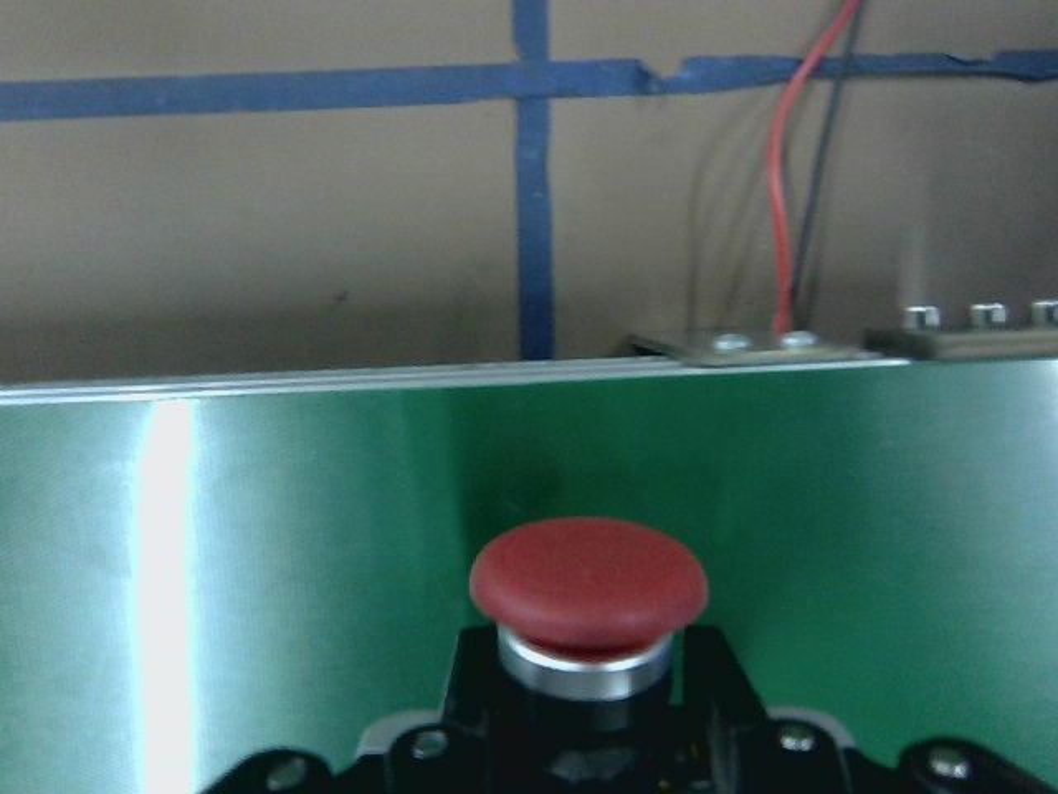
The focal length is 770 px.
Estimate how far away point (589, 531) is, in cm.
14.6
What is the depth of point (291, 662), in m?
0.163
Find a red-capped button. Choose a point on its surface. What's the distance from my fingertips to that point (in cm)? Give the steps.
Where the fingertips would meet: at (588, 674), depth ≈ 16.0 cm
Red-capped button: at (579, 586), depth ≈ 13.0 cm
Ahead = object depth - fingertip depth = 13.0 - 16.0 = -3.0 cm
Right of the fingertips ≈ -0.4 cm
Down from the fingertips ≈ -2.6 cm
Distance = √(ahead² + right² + down²) = √((-3.0)² + (-0.4)² + (-2.6)²) = 4.0 cm
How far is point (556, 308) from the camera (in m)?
0.224
